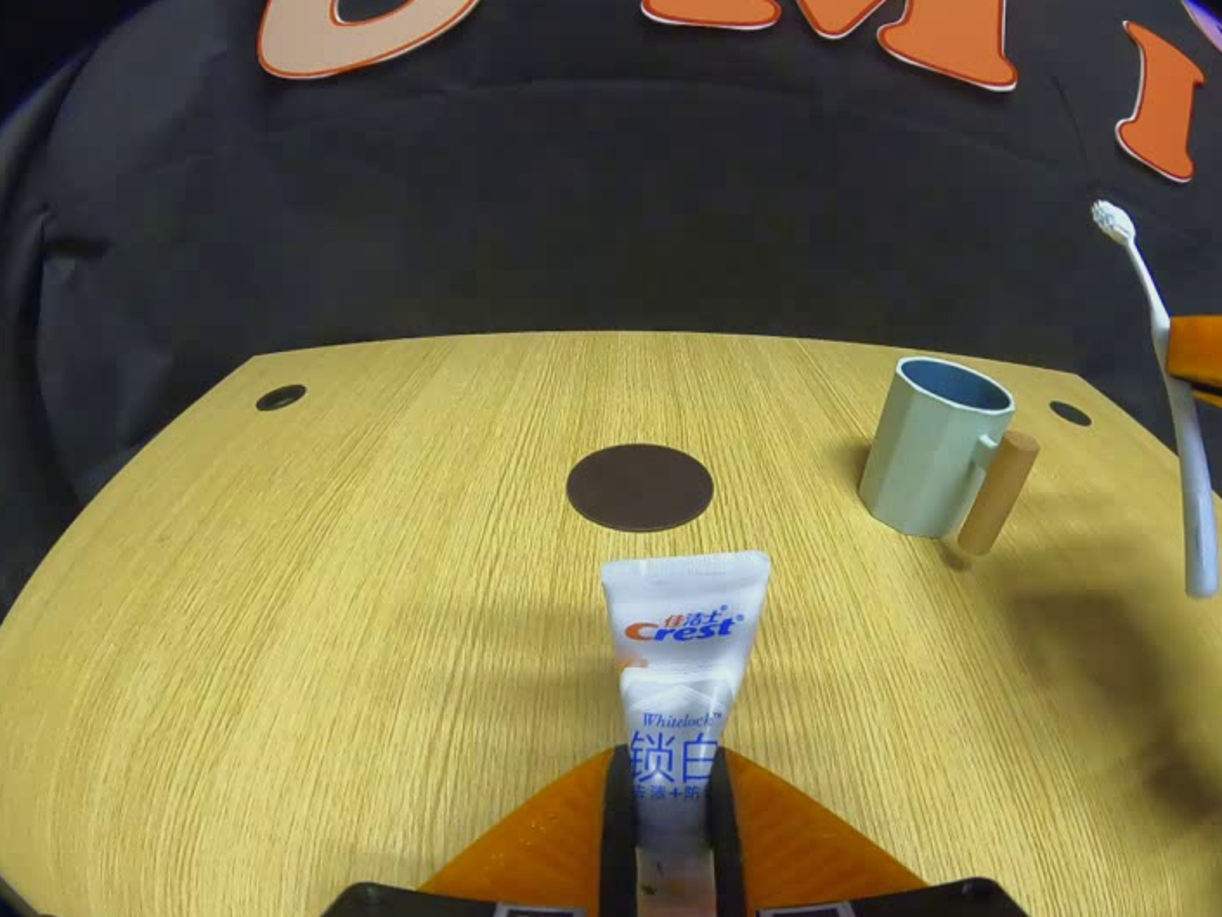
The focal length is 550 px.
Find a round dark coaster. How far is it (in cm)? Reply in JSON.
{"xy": [637, 486], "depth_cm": 36.4}
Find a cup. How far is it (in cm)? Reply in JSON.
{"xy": [952, 460], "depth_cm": 30.1}
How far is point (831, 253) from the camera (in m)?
0.554
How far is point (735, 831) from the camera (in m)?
0.100
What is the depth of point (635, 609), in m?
0.127
